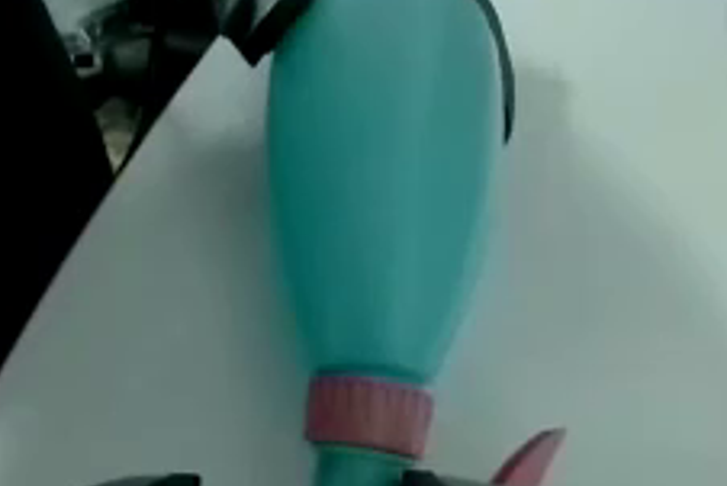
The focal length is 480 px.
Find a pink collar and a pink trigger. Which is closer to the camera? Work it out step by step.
Pink collar: pixel (371, 410), depth ≈ 10.3 cm
Pink trigger: pixel (532, 461), depth ≈ 14.0 cm
Depths: 10.3 < 14.0
Answer: pink collar
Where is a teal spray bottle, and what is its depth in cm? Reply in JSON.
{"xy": [384, 165], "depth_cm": 11.8}
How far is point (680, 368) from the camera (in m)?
0.159
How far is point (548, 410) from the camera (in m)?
0.154
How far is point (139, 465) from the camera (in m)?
0.149
